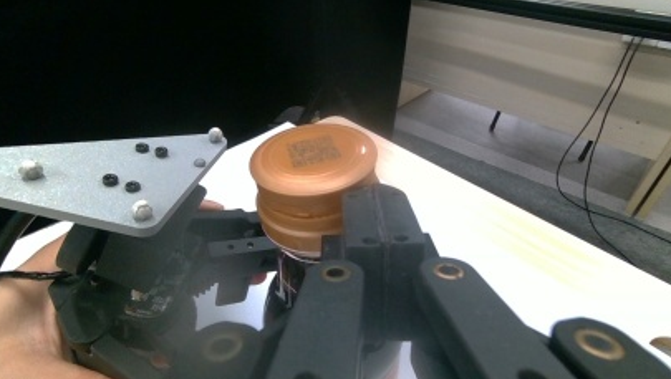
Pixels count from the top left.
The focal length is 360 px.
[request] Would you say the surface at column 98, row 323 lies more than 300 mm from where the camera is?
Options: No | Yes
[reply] No
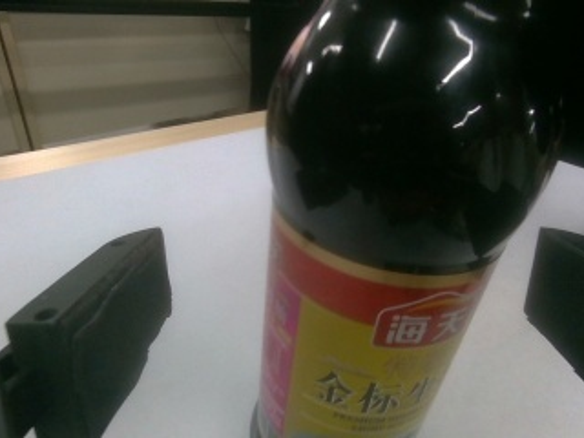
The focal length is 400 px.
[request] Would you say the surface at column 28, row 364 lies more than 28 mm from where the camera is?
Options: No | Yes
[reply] Yes
